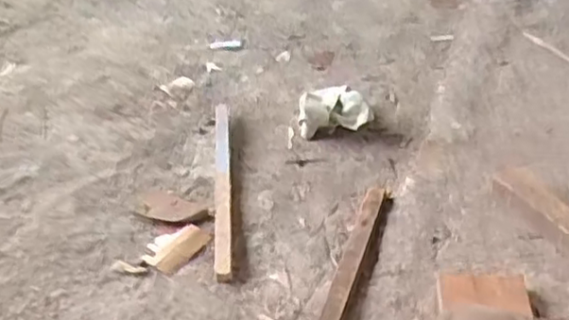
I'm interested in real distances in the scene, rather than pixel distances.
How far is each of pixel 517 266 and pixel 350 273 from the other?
9.88 inches

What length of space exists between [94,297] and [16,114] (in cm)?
57.9

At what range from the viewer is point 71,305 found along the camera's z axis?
104.9 cm

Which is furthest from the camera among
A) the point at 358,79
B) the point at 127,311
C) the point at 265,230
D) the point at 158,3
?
the point at 158,3

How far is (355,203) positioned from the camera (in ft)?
3.857

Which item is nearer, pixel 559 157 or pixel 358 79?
pixel 559 157

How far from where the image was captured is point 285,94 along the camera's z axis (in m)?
1.418

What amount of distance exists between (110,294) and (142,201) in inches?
8.01

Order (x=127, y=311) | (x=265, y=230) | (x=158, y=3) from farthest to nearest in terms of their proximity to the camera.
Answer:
(x=158, y=3) → (x=265, y=230) → (x=127, y=311)

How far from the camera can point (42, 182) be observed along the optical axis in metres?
1.277

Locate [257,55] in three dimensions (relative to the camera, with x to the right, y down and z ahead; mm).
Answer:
(-58, -232, 1570)

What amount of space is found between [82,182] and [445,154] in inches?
25.30

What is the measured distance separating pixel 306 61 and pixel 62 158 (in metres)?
0.534

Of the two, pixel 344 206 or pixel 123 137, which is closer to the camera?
pixel 344 206

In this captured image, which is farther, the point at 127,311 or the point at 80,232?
the point at 80,232

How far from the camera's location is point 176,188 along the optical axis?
123.7 centimetres

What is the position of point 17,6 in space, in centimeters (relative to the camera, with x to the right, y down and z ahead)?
(-68.4, -39.5, 188.7)

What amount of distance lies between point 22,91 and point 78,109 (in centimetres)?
18.4

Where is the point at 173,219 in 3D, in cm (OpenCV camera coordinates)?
(-18.2, 9.9, 117.2)

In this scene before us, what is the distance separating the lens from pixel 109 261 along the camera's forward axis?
110.8cm

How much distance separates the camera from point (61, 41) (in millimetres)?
1724

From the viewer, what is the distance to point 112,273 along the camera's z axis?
108.5cm

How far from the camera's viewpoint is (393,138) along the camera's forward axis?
4.169 ft
